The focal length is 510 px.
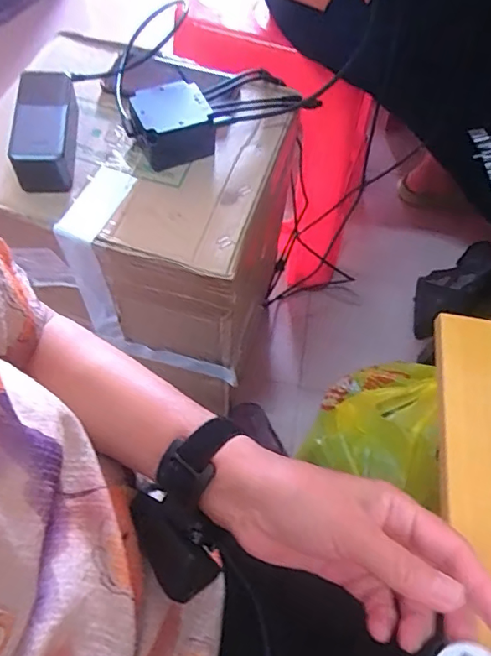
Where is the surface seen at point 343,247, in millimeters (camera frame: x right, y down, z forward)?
(214, -174, 1109)

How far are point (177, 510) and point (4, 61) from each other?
1.54 m

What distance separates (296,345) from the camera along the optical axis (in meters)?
1.01

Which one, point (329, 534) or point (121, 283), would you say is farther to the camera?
point (121, 283)

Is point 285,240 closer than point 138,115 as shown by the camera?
No

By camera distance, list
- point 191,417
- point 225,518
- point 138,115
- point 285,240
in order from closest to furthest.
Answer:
point 225,518
point 191,417
point 138,115
point 285,240

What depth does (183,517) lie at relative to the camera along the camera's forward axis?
30.9 cm

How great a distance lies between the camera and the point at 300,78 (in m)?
0.71

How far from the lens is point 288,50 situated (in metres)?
0.70

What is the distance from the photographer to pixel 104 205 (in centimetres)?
53.7

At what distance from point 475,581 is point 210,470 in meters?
0.15

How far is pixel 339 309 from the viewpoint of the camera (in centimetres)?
103.9

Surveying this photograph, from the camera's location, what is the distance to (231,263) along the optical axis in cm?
51.4

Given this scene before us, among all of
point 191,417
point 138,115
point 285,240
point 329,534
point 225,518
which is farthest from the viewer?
point 285,240

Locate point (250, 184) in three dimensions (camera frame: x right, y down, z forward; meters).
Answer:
(0.006, -0.156, 0.559)

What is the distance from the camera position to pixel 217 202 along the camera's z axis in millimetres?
548

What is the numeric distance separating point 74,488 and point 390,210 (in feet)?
3.38

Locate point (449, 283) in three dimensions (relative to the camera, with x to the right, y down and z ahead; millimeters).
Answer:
(315, -68, 789)

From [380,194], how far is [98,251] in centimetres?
81.4

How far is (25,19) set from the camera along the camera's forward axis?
4.643 ft

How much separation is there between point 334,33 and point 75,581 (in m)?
0.64

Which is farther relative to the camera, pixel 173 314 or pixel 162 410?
pixel 173 314

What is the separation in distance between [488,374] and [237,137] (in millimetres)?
372
